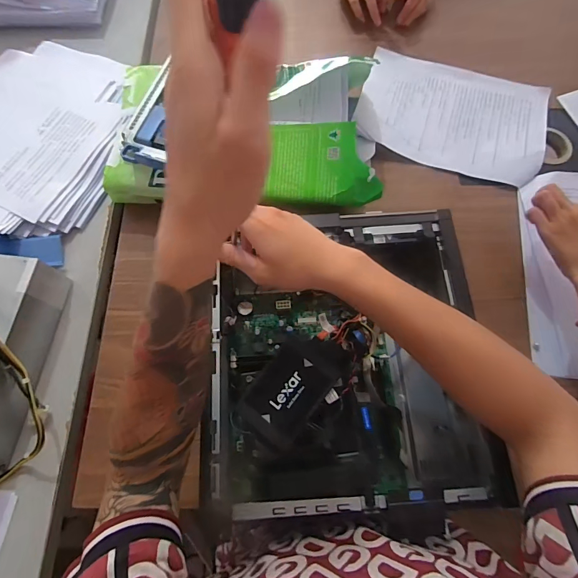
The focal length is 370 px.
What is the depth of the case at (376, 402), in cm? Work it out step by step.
Opposite edges: (396, 213), (396, 537)
True size: about 37.4 cm
Size in the image = 537 - 213 = 324 px
Depth = focal length * true size / size in the image = 370 * 37.4 / 324 = 42.7 cm
